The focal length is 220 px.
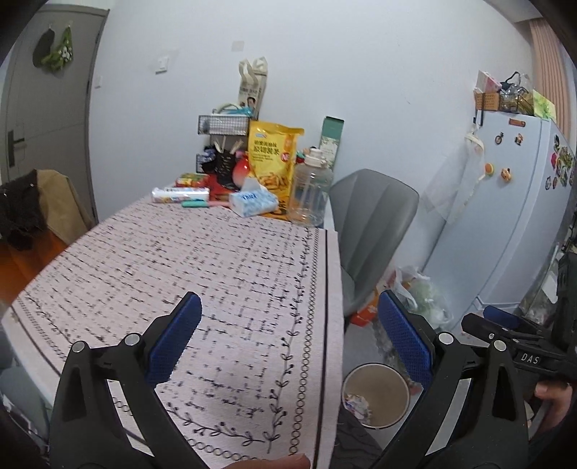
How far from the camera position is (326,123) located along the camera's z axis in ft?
2.96

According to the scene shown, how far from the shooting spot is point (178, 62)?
2.880 ft

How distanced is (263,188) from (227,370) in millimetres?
571

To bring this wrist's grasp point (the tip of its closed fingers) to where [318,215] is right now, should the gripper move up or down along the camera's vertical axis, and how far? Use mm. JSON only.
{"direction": "up", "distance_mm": 82}

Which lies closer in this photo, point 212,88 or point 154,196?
point 154,196

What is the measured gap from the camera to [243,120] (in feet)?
2.89

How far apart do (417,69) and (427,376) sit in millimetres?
1255

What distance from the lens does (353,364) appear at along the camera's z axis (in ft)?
3.29

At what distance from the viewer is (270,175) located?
31.76 inches

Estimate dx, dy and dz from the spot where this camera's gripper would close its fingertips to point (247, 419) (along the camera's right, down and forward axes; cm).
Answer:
(-5.1, 19.9, 6.8)

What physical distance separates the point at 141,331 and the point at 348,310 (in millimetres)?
731

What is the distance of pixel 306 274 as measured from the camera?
0.48m

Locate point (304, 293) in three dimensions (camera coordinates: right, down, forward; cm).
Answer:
(3.3, 12.3, 42.8)

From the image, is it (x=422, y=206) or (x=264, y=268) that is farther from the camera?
(x=422, y=206)

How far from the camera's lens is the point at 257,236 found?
58.3cm

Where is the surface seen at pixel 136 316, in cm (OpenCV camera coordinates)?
(-25.7, 14.5, 29.0)

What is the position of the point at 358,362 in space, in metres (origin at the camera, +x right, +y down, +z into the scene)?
(0.386, 0.720, 1.019)

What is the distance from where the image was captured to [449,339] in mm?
62

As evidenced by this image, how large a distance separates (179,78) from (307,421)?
1474 mm

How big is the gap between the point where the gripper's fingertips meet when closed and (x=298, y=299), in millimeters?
297

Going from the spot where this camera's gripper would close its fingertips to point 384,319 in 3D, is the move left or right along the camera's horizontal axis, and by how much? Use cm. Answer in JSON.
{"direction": "right", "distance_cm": 5.2}

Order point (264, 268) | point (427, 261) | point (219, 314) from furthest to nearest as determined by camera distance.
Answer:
point (427, 261) → point (264, 268) → point (219, 314)

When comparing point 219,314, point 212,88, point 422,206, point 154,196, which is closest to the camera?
point 219,314

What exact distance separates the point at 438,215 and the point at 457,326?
631 millimetres

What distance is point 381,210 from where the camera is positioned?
0.87 metres

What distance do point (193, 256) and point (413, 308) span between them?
1012 mm

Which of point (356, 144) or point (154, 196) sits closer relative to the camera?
point (154, 196)
